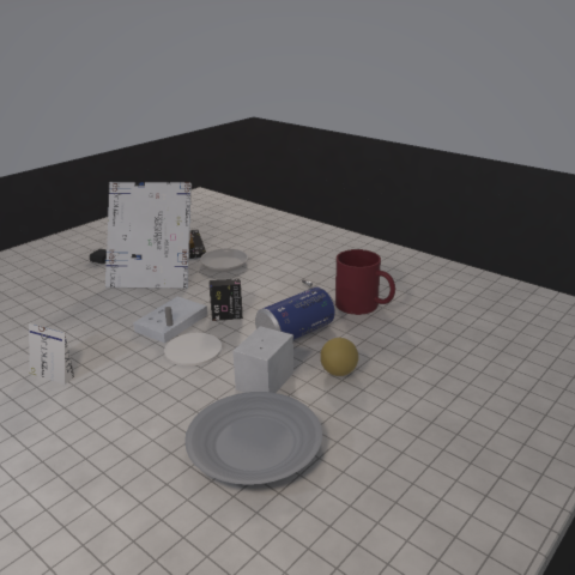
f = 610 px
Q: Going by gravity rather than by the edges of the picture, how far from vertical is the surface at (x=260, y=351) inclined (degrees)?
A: approx. 89 degrees
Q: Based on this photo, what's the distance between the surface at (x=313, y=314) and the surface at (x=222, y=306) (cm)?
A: approx. 16.6 centimeters
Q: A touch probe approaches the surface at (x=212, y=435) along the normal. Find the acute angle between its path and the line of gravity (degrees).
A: approx. 23 degrees
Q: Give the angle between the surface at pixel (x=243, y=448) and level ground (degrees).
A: approx. 0 degrees
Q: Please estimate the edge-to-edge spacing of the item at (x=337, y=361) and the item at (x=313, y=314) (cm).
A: approx. 6.5 centimeters
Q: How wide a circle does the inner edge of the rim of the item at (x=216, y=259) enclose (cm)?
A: approx. 9.2 centimeters
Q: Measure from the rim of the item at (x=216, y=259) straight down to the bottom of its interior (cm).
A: approx. 1.3 centimeters
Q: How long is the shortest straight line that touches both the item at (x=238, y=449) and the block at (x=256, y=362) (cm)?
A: approx. 0.5 centimeters
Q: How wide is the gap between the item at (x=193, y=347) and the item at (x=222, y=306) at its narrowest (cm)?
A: approx. 4.5 centimeters
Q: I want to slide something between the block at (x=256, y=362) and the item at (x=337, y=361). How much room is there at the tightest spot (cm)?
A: approx. 3.9 centimeters
